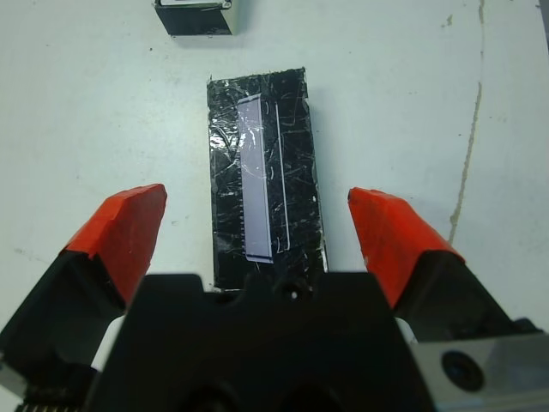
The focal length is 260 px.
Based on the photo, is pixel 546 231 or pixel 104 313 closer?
pixel 104 313

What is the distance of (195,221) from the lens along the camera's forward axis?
0.515 ft

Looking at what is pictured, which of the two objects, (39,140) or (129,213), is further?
(39,140)

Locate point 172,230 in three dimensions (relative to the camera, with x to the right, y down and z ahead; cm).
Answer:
(-5.2, 0.9, 15.7)

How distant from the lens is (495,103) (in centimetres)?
15.1

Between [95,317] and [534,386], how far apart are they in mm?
104

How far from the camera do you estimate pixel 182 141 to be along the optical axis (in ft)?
0.55

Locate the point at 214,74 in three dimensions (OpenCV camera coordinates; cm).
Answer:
(-2.9, -9.5, 17.3)

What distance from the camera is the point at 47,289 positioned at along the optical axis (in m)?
0.06

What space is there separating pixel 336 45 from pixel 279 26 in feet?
0.14

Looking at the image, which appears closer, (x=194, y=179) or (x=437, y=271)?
(x=437, y=271)

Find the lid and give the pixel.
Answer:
(264,190)

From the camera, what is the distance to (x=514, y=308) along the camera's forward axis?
5.23 inches

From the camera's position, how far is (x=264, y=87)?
140 millimetres

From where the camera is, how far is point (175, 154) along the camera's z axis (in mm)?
166

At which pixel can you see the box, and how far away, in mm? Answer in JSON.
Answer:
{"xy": [195, 15], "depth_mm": 166}

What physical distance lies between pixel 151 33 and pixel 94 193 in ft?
0.40

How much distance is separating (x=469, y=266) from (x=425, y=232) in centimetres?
8.8

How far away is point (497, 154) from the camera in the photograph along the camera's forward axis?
0.15 meters
